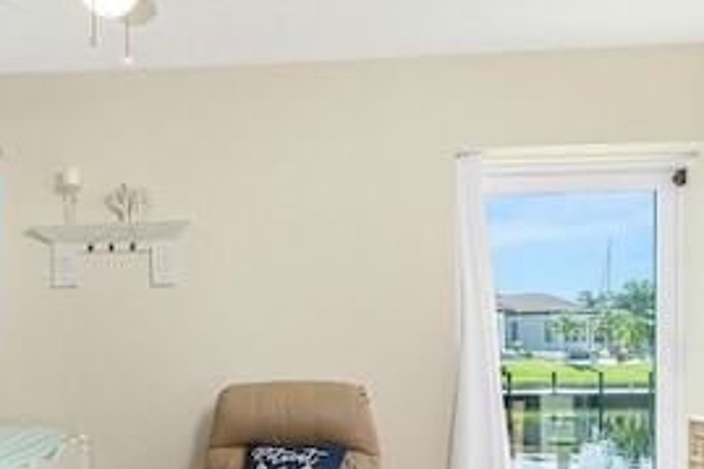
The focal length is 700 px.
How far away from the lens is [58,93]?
3.51 metres

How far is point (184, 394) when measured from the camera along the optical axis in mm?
3377

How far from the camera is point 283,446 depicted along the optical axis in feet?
9.85

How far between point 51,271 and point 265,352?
117cm

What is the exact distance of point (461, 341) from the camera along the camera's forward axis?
3.55 meters

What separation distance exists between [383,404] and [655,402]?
1.47m

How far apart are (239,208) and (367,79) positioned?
0.89 metres

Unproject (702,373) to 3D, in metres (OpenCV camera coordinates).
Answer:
(1.67, 0.71, 3.72)

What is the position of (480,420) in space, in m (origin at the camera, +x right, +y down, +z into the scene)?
(0.60, 0.93, 3.49)

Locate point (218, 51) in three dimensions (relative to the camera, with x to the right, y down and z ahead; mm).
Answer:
(-663, -849, 3443)

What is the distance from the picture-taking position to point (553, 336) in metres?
3.94

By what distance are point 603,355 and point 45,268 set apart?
2.96m

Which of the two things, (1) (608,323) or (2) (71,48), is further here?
(1) (608,323)

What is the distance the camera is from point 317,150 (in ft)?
11.9

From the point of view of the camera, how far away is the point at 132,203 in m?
3.45

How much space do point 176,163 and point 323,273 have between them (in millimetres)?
924

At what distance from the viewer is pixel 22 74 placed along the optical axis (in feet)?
11.5

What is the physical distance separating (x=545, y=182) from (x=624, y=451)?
150 cm

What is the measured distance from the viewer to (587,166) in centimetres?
400
